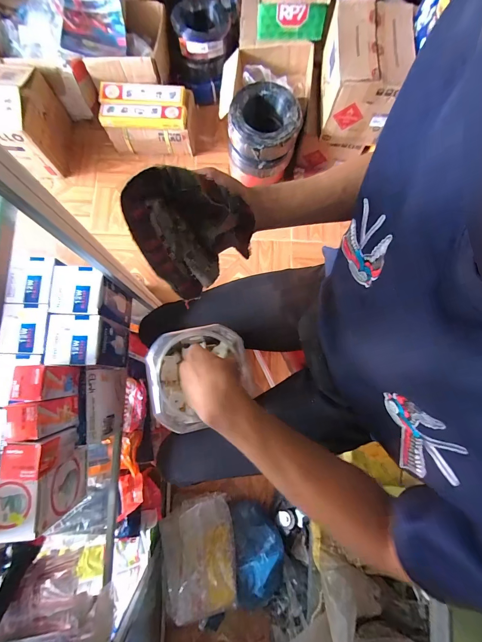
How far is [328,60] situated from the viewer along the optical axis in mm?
949

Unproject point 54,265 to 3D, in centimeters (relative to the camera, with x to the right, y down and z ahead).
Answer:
(-32.7, -9.7, 52.2)

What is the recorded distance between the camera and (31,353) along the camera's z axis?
496mm

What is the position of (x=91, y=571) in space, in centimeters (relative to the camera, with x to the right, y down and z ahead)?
(-38.6, 65.0, 77.3)

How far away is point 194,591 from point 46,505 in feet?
2.013

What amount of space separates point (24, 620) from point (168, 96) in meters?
1.476

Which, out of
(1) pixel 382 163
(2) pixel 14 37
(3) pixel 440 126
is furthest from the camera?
(2) pixel 14 37

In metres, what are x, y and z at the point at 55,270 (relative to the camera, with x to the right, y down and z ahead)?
(-0.324, -0.088, 0.521)

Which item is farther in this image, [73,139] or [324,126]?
[73,139]

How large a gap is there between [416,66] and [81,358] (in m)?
0.543

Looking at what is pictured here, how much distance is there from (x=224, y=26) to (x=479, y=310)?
1483 millimetres

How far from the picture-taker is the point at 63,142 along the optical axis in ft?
3.722

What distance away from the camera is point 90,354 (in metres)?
0.493

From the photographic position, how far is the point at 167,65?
1.107 m

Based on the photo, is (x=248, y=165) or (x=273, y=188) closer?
(x=273, y=188)

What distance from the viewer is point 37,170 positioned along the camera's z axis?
3.757ft

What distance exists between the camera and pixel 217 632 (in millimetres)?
963

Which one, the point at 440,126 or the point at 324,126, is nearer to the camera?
the point at 440,126

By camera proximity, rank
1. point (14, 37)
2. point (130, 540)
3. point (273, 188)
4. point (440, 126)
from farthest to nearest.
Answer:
point (14, 37), point (130, 540), point (273, 188), point (440, 126)

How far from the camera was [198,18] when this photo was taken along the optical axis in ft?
3.717

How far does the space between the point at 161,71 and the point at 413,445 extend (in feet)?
4.624

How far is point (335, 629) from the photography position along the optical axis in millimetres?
647

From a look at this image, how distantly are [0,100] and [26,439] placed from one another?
3.710ft
